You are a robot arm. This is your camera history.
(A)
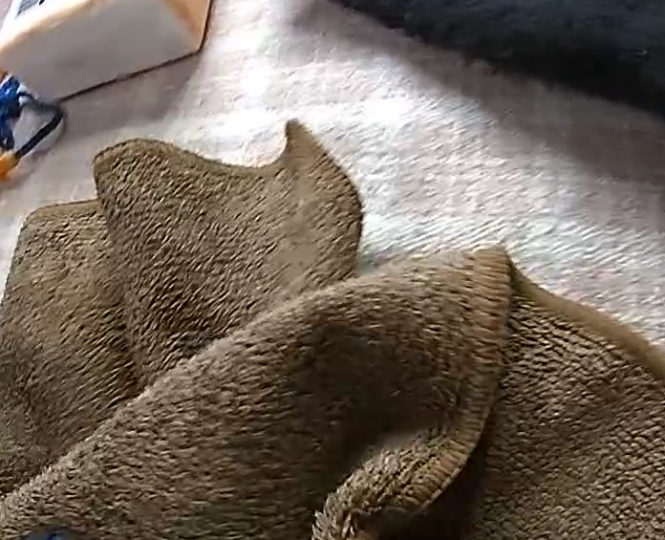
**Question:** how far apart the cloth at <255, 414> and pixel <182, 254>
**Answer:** approximately 5.6 centimetres

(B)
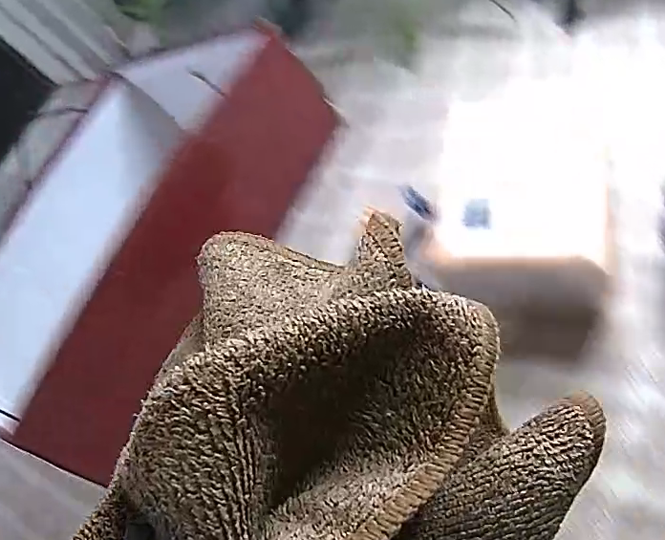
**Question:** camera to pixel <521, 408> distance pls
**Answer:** approximately 25.9 centimetres

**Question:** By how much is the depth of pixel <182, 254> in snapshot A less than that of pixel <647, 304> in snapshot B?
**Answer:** 11.7 centimetres

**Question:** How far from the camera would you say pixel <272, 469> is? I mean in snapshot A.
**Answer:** approximately 10.1 centimetres

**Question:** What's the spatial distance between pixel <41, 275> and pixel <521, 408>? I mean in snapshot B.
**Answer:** approximately 37.3 centimetres

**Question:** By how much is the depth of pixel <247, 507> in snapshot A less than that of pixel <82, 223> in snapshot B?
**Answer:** 36.7 centimetres

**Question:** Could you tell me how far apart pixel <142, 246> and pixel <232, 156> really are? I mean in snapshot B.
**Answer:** approximately 8.4 centimetres

